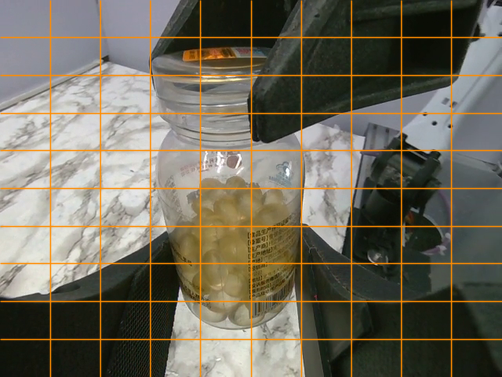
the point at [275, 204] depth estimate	3.8 inches.
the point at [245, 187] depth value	3.6 inches.
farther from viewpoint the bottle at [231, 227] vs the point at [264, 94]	The bottle at [231, 227].
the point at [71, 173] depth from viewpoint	20.0 inches.
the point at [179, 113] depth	3.1 inches.
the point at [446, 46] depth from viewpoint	3.8 inches.
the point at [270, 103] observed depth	2.6 inches.
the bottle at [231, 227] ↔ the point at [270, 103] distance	1.7 inches.
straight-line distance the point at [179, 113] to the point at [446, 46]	3.4 inches.
